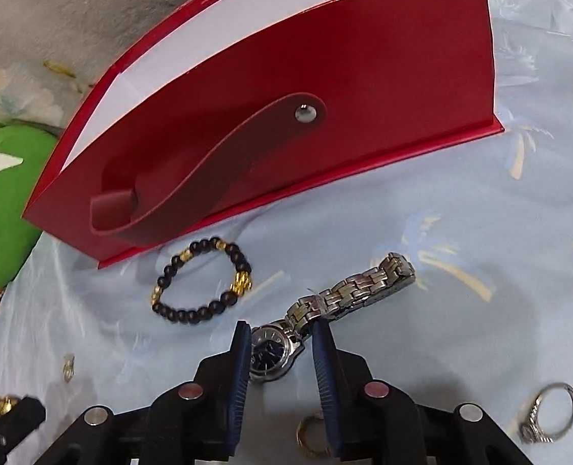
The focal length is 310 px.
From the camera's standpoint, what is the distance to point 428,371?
0.096m

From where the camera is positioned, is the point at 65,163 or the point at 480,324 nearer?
the point at 480,324

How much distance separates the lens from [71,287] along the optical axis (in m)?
0.255

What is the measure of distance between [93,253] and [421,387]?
0.854 ft

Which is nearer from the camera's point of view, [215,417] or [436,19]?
[215,417]

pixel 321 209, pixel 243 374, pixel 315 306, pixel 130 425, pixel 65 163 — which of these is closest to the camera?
pixel 130 425

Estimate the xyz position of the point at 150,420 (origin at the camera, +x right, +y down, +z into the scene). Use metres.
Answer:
(-0.032, 0.044, 0.060)

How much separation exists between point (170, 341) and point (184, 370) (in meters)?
0.022

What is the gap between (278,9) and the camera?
28.3cm

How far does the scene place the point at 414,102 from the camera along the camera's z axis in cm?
13.0

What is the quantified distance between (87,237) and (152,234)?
10.8cm

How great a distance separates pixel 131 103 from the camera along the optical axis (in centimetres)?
34.0

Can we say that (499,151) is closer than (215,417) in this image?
No

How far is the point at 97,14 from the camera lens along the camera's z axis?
0.321 metres

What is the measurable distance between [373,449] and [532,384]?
0.213ft

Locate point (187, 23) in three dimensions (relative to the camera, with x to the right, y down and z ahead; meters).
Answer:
(-0.109, -0.239, 0.286)

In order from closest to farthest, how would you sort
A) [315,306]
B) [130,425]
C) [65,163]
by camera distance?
[130,425]
[315,306]
[65,163]

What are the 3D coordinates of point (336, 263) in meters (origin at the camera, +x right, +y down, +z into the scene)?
(0.022, 0.014, 0.141)

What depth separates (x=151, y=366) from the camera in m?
0.155

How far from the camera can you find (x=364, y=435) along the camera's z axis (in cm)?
6.2

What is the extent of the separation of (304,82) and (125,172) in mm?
109

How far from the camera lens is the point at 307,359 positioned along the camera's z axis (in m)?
0.121

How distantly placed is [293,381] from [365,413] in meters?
0.053
